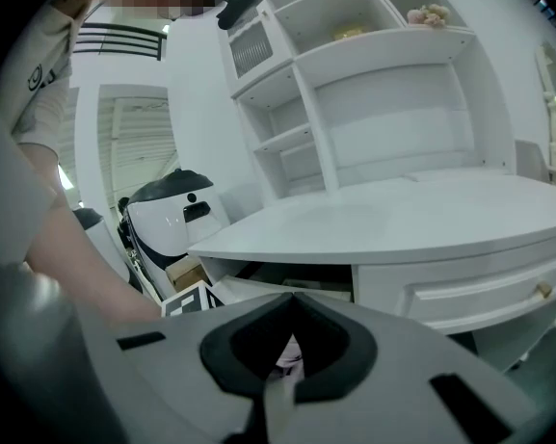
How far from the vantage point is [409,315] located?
0.408 ft

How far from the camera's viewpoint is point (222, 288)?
14.79 inches

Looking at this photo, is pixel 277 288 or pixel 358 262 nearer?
pixel 358 262

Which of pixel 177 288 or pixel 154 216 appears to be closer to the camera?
pixel 177 288

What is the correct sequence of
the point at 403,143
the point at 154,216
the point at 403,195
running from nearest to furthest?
the point at 403,195, the point at 403,143, the point at 154,216

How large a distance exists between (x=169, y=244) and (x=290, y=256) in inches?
27.66

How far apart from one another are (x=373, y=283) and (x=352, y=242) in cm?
5.6

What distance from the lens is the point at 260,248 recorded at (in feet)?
0.744

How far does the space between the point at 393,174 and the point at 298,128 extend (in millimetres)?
437

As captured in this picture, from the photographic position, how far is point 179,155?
1.323 meters

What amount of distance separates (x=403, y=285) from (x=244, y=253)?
220 millimetres

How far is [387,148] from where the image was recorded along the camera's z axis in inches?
18.67

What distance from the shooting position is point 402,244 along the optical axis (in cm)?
12.1

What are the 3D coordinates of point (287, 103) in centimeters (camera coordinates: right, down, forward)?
(3.8, -58.4, 60.2)

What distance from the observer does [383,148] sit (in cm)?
48.5

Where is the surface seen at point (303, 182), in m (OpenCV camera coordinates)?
(0.126, -0.202, 0.720)

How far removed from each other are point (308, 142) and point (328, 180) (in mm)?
296

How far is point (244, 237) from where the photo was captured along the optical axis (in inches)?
12.08

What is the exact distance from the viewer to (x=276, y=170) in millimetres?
685

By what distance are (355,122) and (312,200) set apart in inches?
16.59

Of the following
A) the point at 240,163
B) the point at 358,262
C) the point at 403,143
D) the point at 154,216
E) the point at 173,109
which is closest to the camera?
the point at 358,262

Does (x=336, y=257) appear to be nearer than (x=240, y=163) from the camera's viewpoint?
Yes

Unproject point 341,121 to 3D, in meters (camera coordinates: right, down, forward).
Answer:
(0.273, -0.446, 0.533)
